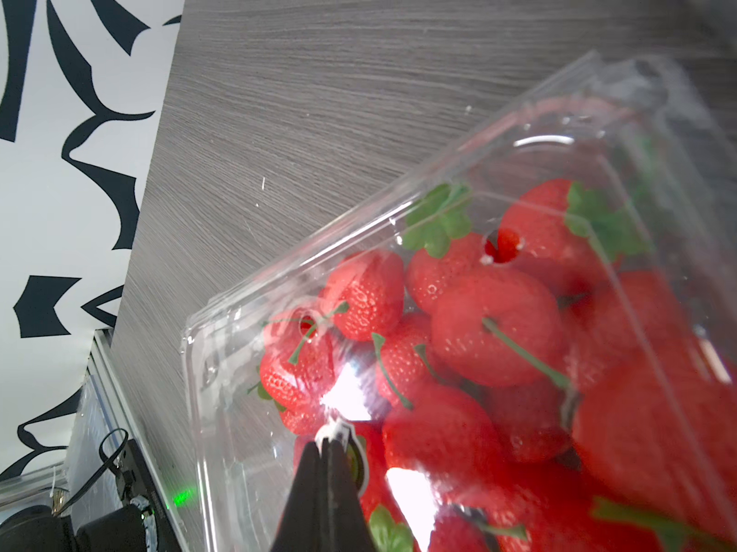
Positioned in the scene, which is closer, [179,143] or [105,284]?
[179,143]

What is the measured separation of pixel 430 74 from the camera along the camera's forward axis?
180mm

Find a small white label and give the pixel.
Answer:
[333, 428]

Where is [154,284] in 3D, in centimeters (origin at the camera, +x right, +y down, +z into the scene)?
(-27.4, 1.0, 35.9)

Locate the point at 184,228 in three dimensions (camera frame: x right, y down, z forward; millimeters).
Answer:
(-210, -50, 324)

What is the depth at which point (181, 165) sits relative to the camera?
335 mm

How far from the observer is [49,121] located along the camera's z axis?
0.34m

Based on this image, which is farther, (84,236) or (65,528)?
(84,236)

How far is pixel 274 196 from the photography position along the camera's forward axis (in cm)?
24.4

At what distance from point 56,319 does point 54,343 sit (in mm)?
43

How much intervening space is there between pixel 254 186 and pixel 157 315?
220 mm

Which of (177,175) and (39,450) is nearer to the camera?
(177,175)

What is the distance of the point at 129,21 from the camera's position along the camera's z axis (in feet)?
1.18

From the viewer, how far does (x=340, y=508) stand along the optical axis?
0.07 m

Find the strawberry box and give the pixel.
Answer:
(522, 334)

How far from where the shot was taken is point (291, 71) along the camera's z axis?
0.24m

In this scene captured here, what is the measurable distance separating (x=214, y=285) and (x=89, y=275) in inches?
12.80

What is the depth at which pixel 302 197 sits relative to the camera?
0.23m

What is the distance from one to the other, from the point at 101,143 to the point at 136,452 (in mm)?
391
